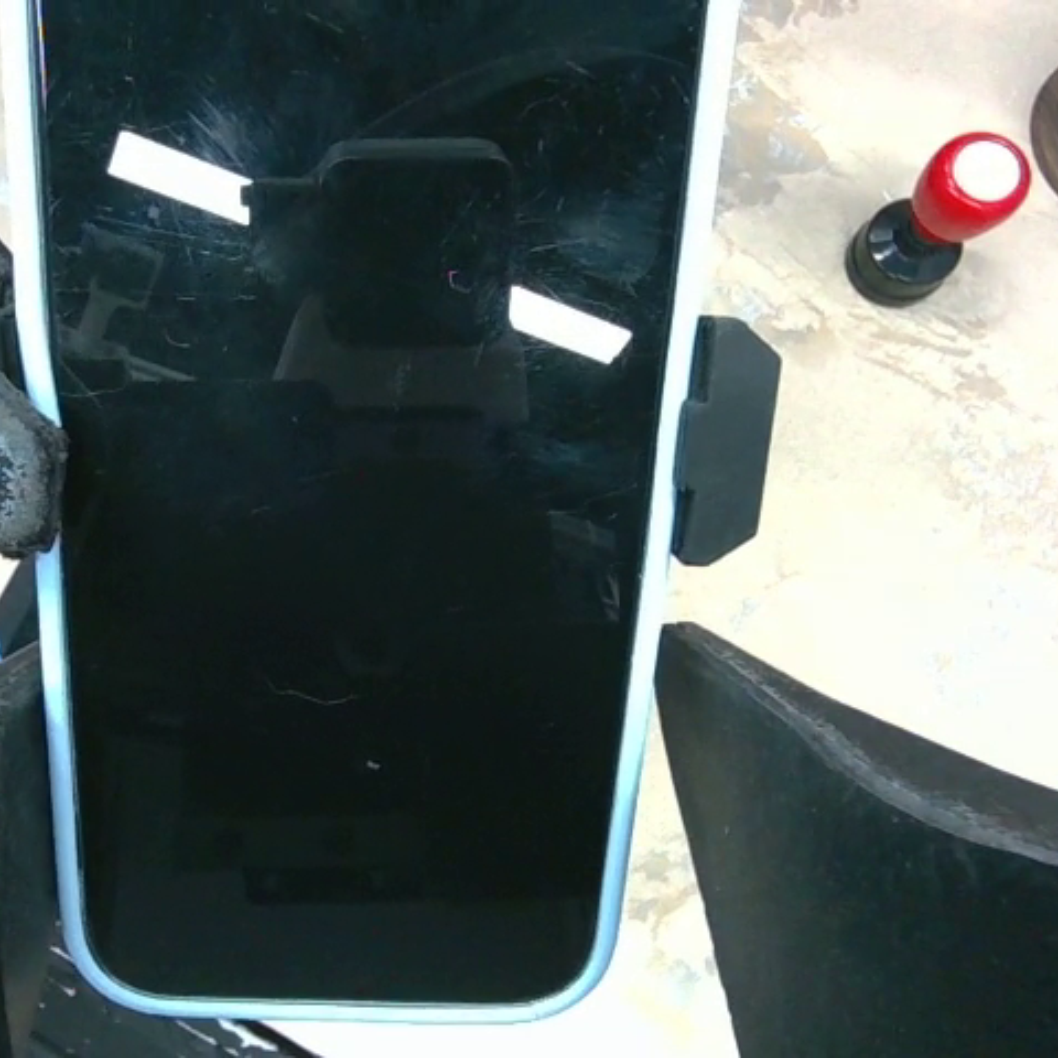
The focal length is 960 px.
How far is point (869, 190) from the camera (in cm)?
42.1
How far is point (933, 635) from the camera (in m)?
0.39
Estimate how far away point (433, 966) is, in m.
0.12
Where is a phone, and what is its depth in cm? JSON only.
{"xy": [362, 203], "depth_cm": 10.0}
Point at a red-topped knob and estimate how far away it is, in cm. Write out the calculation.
Position in the image: (973, 186)
Endpoints: (934, 156), (1000, 221)
Size in the image = √((1000 - 934)² + (221 - 156)²) = 93 px
Real size ≈ 3.3 cm
Depth = focal length · real size / size in the image = 960 · 3.3 / 93 = 34.1 cm
